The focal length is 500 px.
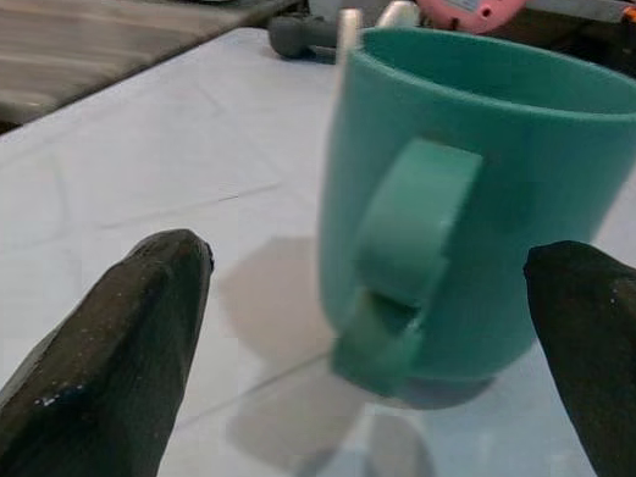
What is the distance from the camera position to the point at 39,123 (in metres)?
0.282

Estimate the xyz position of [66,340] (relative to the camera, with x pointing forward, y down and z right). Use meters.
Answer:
(0.062, 0.013, -0.032)

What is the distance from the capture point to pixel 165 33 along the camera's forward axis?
1.581ft

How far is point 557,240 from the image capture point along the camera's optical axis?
0.110 metres

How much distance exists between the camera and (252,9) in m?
0.638

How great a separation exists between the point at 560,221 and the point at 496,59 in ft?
0.257

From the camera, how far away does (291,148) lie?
302mm

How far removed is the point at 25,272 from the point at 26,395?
0.469 feet

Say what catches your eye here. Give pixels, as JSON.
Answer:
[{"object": "teal mug", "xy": [480, 211]}]

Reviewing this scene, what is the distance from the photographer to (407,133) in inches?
4.10

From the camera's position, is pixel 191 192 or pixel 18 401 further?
pixel 191 192

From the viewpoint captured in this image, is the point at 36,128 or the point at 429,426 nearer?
the point at 429,426

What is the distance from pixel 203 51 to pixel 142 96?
5.71 inches

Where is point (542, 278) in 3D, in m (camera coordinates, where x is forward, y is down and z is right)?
(0.096, 0.008, 0.043)

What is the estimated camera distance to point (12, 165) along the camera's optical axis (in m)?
0.241

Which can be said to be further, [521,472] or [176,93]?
[176,93]

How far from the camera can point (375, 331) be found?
0.101 m

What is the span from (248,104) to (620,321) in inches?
12.60
